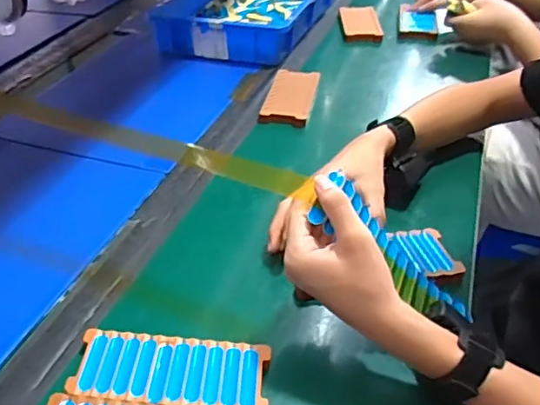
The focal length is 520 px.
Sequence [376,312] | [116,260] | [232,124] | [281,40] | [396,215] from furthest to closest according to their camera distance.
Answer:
1. [281,40]
2. [232,124]
3. [396,215]
4. [116,260]
5. [376,312]

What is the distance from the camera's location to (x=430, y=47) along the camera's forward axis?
1.124 m

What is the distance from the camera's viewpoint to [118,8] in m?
1.275

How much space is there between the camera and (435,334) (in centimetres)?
41.8

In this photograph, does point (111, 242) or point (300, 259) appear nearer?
point (300, 259)

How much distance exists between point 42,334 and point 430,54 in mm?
902

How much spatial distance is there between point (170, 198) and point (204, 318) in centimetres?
20.1

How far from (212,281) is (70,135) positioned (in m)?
0.431

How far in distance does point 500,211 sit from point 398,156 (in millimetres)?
522

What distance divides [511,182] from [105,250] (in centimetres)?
79.3

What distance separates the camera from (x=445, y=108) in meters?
0.700

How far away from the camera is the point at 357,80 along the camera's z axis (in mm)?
1099

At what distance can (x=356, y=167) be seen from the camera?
0.603 meters

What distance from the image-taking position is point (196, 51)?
1.026 m

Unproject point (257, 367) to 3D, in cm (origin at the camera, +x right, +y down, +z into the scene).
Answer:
(-1.2, 14.6, 45.5)

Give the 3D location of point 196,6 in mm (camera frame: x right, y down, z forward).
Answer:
(-165, -414, 1157)

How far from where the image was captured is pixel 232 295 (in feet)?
1.766

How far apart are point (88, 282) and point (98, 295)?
0.026 metres

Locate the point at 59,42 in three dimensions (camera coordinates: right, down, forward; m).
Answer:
(-0.466, -0.352, 1.137)

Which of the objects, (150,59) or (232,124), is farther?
(150,59)

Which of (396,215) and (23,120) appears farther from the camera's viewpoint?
(23,120)

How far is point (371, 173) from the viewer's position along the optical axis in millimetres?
604

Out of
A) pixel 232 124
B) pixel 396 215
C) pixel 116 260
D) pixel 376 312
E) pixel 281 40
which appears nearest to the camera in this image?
pixel 376 312
